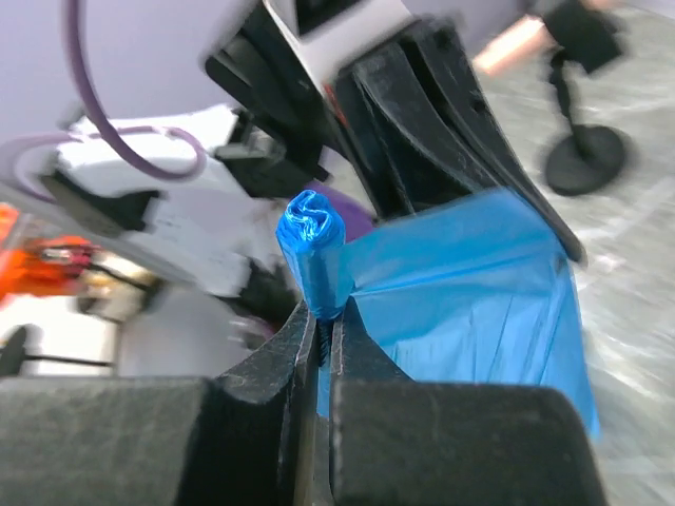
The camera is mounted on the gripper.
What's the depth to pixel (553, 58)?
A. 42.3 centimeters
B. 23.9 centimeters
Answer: A
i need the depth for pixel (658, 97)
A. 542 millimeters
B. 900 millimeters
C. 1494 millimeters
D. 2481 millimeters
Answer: A
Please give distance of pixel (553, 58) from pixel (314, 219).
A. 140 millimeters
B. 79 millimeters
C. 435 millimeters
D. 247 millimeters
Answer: C
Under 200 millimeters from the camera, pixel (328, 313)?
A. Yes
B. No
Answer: A
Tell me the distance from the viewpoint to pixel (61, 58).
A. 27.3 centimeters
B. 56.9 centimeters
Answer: B
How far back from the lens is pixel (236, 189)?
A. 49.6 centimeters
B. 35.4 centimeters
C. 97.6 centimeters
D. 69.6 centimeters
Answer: B
